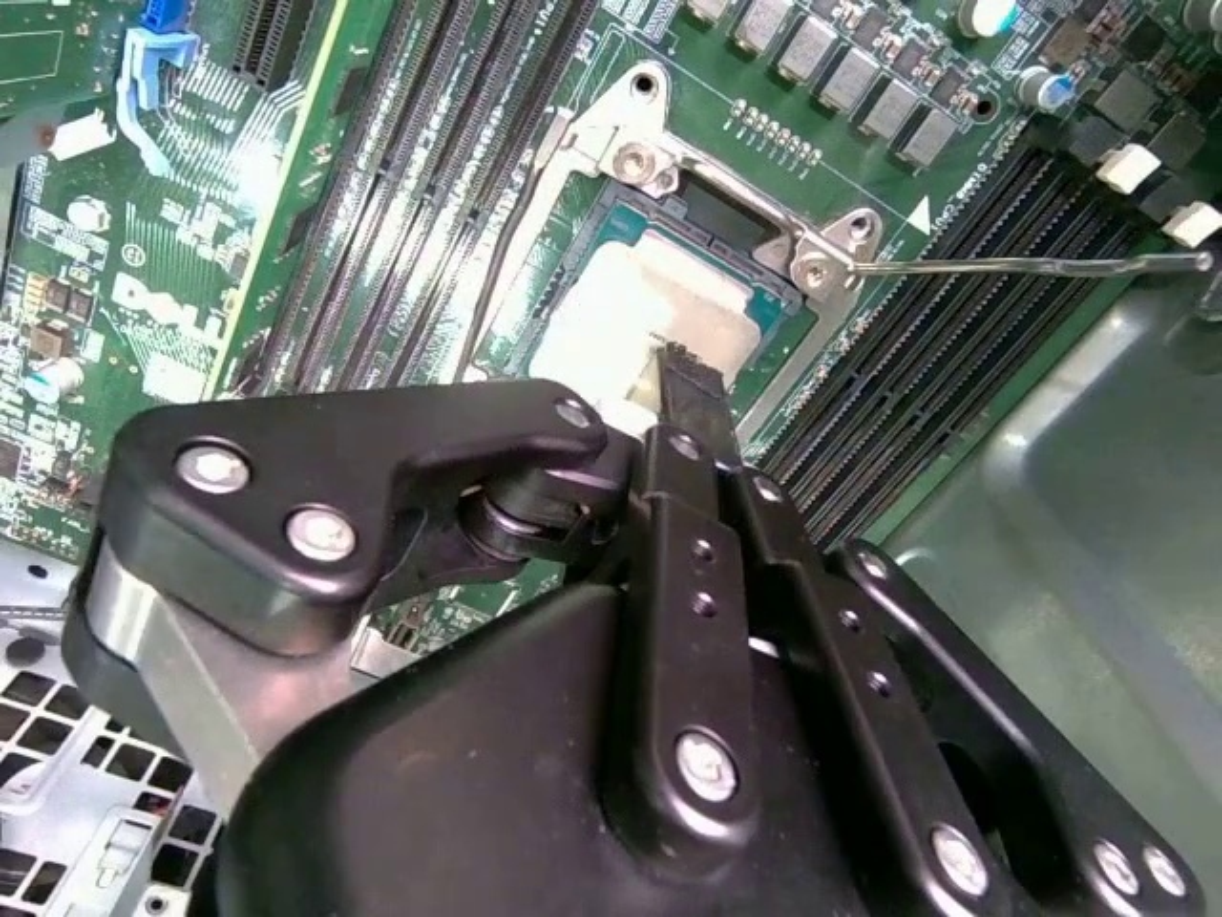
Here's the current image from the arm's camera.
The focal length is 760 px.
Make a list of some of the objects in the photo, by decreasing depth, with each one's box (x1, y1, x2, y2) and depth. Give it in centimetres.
1. perforated metal panel: [0, 544, 220, 917], 22.8 cm
2. silver capacitor: [23, 357, 84, 405], 18.4 cm
3. black RAM slot: [762, 145, 1142, 546], 17.8 cm
4. green motherboard: [0, 0, 1222, 560], 16.3 cm
5. white plastic connector: [1163, 201, 1222, 248], 14.6 cm
6. silver capacitor: [1016, 65, 1077, 113], 14.3 cm
7. white plastic connector: [1096, 143, 1161, 195], 14.1 cm
8. blue plastic clip: [116, 27, 200, 178], 13.9 cm

